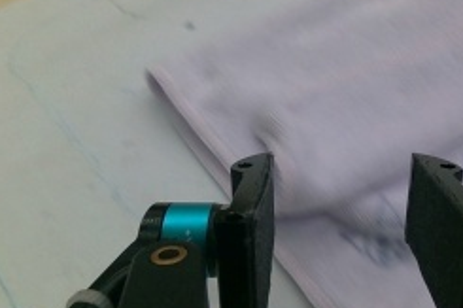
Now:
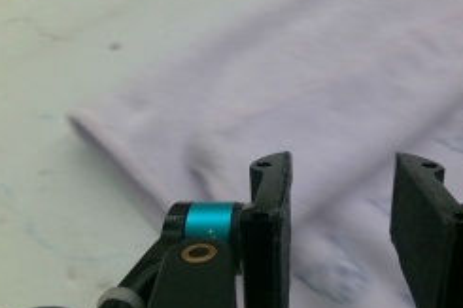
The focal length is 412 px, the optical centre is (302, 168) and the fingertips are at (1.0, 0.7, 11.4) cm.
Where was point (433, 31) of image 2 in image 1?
out of view
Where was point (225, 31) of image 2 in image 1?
[295, 8]
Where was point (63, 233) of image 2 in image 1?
[144, 199]
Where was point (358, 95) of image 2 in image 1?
[424, 79]
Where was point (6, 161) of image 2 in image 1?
[93, 131]
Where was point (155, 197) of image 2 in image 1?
[221, 160]
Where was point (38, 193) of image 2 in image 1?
[123, 162]
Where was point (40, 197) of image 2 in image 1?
[124, 166]
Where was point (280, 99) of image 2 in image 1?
[344, 77]
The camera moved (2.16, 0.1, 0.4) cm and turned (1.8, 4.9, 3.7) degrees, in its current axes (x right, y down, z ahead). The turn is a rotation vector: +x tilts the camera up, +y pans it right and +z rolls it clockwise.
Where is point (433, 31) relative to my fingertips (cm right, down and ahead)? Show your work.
Same point in image 1: out of view, so can't triangulate
Estimated depth ~ 25.9 cm
Right of the camera = (x - centre x) * depth / focal length = (433 - 302) * 25.9 / 412 = 8.2 cm
Down from the camera = (y - centre y) * depth / focal length = (31 - 168) * 25.9 / 412 = -8.6 cm
From the fingertips = (right, down, depth) - fingertips = (8.2, -8.6, 25.9) - (1.0, 0.7, 11.4) = (7.2, -9.3, 14.5) cm
Would closing now pinch that exact spot? no
